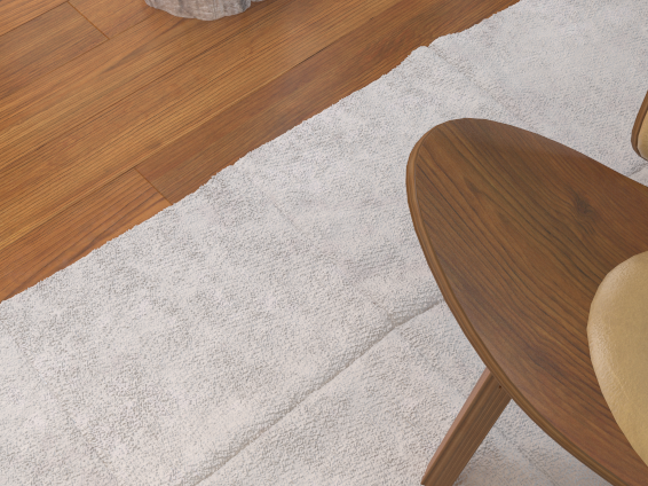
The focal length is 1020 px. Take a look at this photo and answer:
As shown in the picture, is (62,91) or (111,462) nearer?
(111,462)

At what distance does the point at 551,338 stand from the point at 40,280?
0.88 meters

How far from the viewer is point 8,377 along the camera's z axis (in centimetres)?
149

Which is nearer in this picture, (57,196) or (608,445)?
(608,445)

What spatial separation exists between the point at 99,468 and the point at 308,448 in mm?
282

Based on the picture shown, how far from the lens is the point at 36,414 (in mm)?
1450

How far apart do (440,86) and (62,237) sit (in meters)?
0.69

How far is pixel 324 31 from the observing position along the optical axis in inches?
74.7

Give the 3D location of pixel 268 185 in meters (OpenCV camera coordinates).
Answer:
(-0.09, -0.09, 1.67)

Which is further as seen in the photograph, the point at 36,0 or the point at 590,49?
the point at 36,0

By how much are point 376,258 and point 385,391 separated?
233mm

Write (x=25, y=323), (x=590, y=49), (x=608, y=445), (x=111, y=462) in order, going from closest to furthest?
1. (x=608, y=445)
2. (x=111, y=462)
3. (x=25, y=323)
4. (x=590, y=49)

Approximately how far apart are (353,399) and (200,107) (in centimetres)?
64

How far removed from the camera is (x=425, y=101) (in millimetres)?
1775

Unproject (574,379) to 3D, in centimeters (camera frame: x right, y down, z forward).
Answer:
(25, 14, 100)

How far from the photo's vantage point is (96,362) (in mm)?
1500

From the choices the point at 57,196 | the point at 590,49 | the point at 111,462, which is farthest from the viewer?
the point at 590,49

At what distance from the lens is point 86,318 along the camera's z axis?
1.55 metres

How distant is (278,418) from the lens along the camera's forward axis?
142 centimetres

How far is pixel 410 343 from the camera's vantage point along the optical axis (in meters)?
1.48

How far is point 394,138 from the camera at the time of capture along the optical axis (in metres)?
1.73

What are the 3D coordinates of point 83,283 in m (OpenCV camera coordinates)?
(-0.37, 0.06, 1.58)

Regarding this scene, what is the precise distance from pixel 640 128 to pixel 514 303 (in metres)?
0.35
